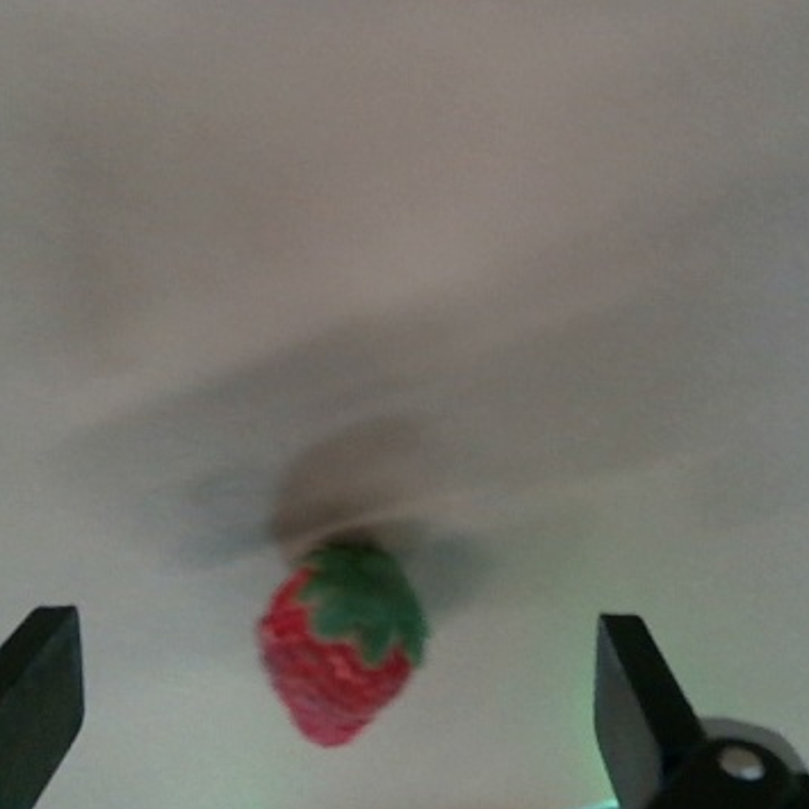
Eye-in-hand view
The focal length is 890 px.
Am I right that the red strawberry @ (x=340, y=634) is wider than 0.02 m? Reply YES or NO.
YES
So how far away from us is the red strawberry @ (x=340, y=634) in this picture? Answer in m. Round it. Number only.
0.17
